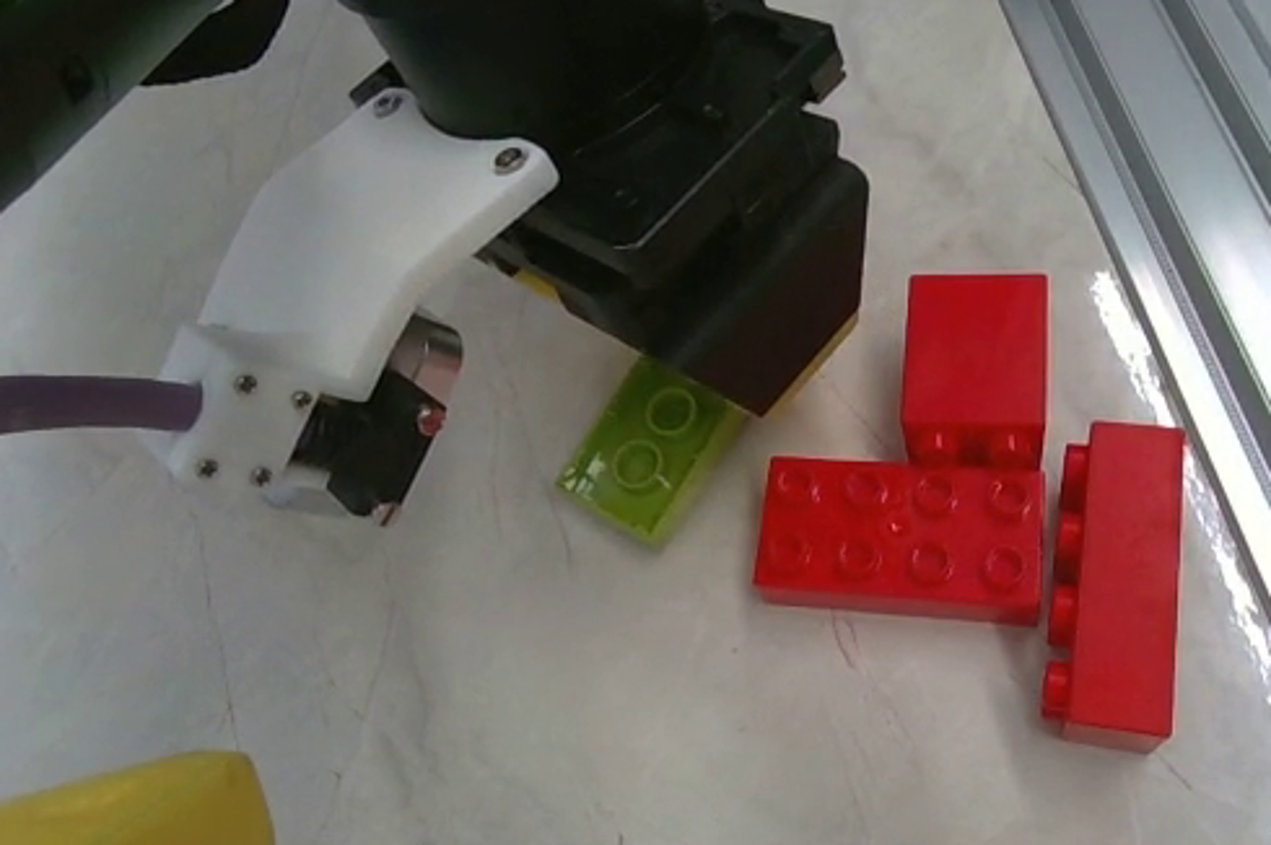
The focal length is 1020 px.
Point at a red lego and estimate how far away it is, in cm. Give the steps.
Location: (896, 537)
Edge pixels: (760, 532), (1042, 548)
Size in pixels = √((1042 - 760)² + (548 - 532)²) = 282 px
Physical size ≈ 6.3 cm
Depth = focal length · physical size / size in pixels = 1020 · 6.3 / 282 = 22.8 cm
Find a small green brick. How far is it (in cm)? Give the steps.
Location: (641, 465)
Edge pixels: (599, 415), (701, 482)
Size in pixels = √((701 - 599)² + (482 - 415)²) = 122 px
Physical size ≈ 3.1 cm
Depth = focal length · physical size / size in pixels = 1020 · 3.1 / 122 = 25.9 cm
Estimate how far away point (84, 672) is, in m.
0.279
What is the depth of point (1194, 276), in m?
0.261
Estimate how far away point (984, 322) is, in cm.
23.2
